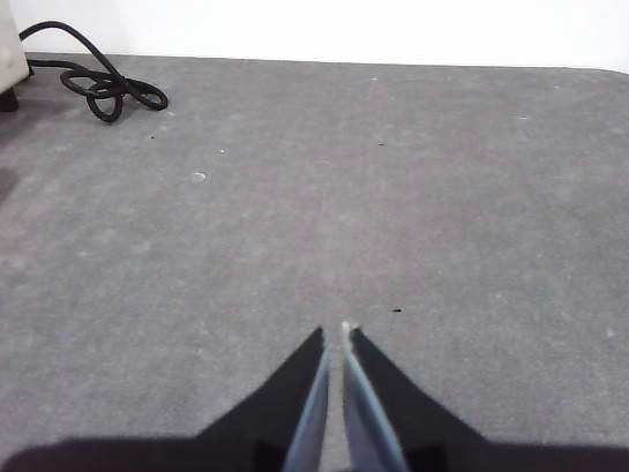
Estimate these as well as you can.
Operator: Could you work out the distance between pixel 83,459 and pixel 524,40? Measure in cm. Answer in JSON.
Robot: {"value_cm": 79.6}
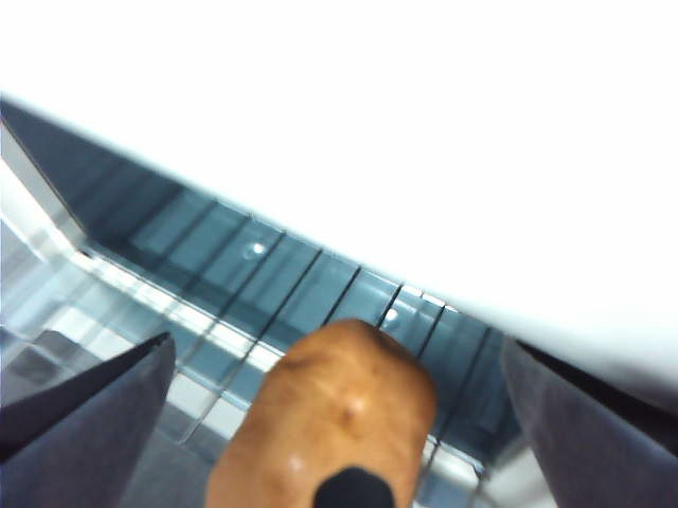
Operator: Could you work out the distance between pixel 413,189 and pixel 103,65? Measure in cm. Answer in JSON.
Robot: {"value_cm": 6.9}
